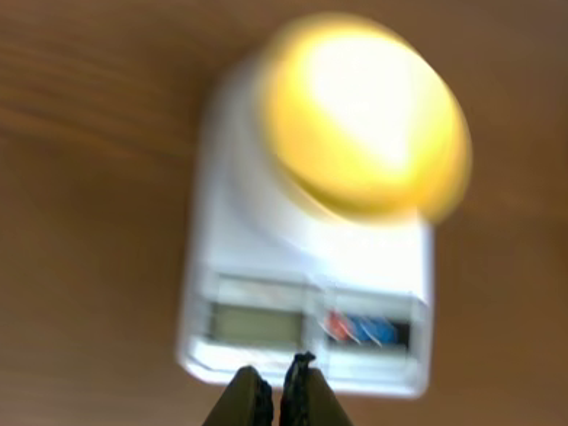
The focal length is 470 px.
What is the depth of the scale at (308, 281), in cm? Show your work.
Physical size ≈ 16.2 cm
Opposite edges: (192, 216), (432, 237)
Size in pixels = √((432 − 192)² + (237 − 216)²) = 241 px
Distance from the camera = focal length × physical size ÷ size in pixels = 470 × 16.2 ÷ 241 = 31.6 cm
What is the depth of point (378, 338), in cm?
29.9
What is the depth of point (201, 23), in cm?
34.1
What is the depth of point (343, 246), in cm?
29.9
